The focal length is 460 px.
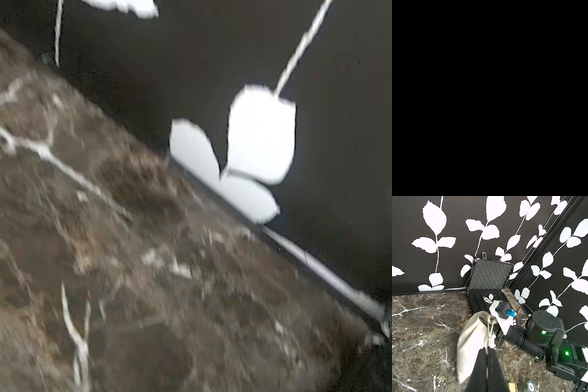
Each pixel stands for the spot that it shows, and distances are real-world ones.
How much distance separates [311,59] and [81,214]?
22.6 cm

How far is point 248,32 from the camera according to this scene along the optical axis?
15.76 inches

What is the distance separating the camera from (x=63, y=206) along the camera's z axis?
1.262 feet

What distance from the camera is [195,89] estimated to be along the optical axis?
0.454 m

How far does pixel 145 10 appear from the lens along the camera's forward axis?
0.441 m

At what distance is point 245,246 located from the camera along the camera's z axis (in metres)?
0.430

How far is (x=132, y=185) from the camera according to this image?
0.428 m

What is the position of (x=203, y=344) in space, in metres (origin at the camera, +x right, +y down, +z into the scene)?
(0.006, 0.108, 0.352)

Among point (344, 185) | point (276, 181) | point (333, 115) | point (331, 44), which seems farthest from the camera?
point (276, 181)

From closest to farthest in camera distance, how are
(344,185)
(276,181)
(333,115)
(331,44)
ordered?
(331,44) < (333,115) < (344,185) < (276,181)

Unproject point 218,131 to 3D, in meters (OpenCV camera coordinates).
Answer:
(0.023, -0.059, 0.463)

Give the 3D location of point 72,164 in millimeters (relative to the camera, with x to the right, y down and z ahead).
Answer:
(-112, -26, 417)

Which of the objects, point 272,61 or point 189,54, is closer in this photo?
point 272,61

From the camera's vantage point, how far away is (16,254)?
13.46 inches

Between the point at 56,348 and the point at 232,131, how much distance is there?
0.250m

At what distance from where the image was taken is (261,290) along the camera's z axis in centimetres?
40.6

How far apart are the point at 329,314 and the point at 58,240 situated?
247mm

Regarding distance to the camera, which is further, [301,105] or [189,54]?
[189,54]

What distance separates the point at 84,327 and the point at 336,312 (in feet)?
0.758

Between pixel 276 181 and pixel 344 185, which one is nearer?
pixel 344 185

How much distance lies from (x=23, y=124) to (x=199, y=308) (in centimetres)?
22.5

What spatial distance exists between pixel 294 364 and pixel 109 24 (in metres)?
0.350

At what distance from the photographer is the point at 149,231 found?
15.78 inches
